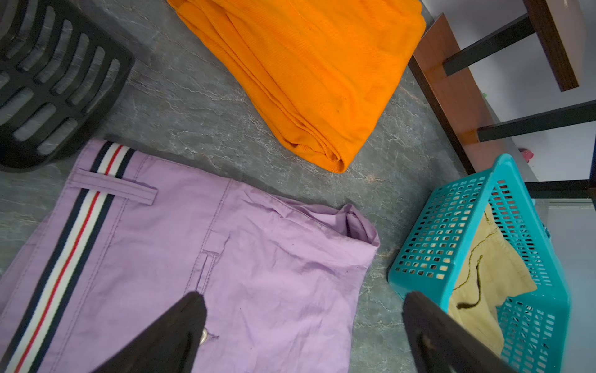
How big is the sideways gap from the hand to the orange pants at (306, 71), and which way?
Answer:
right 0.9 cm
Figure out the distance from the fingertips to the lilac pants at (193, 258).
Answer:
13.5 cm
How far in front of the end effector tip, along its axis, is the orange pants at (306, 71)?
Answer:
20.6 cm
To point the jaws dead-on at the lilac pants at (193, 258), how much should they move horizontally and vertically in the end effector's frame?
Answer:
left 9.5 cm; down 5.4 cm
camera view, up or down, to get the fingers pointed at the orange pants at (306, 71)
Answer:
up
